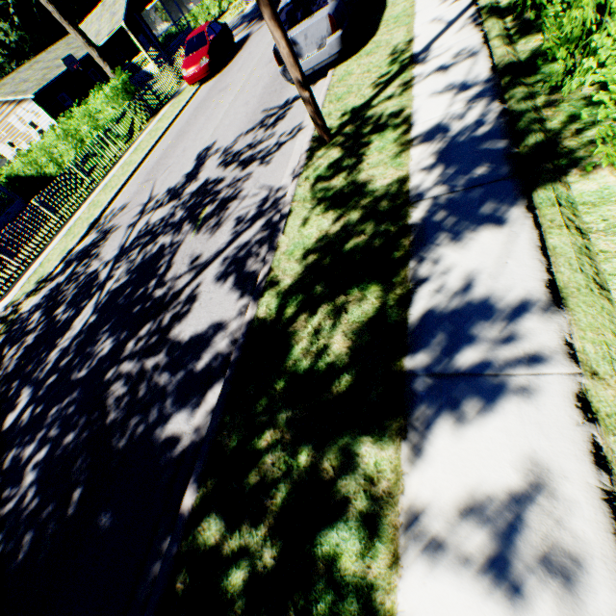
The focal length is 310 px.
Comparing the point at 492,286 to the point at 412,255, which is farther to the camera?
the point at 412,255

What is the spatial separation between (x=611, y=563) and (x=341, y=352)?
214 centimetres

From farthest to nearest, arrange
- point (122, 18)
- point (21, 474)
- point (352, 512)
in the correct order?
point (122, 18)
point (21, 474)
point (352, 512)

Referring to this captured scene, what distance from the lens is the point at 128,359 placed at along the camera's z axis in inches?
200

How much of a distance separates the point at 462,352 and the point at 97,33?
45.8 meters

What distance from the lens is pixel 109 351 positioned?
18.1 feet

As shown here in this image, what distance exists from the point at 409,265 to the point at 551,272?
121cm

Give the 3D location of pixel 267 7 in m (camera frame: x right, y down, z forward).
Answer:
(-0.56, -4.12, 4.22)

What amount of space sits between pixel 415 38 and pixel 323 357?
23.9 ft

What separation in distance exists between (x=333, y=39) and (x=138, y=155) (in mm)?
10297

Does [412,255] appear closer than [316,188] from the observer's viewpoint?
Yes

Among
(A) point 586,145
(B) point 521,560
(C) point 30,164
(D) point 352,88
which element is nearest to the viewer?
(B) point 521,560

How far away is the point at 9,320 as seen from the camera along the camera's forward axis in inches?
367

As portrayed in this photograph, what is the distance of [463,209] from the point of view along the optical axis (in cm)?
337

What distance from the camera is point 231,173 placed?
24.4 feet

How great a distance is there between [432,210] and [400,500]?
2.96 m

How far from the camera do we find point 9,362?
24.5 feet

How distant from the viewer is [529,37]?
4707 millimetres

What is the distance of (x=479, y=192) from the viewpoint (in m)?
3.38

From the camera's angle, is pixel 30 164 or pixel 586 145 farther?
pixel 30 164

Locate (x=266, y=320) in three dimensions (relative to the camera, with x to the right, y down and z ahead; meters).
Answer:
(-0.53, 0.15, 3.88)

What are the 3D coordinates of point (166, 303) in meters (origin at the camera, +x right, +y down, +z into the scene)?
(-2.51, -0.08, 5.48)

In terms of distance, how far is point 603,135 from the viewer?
266 cm
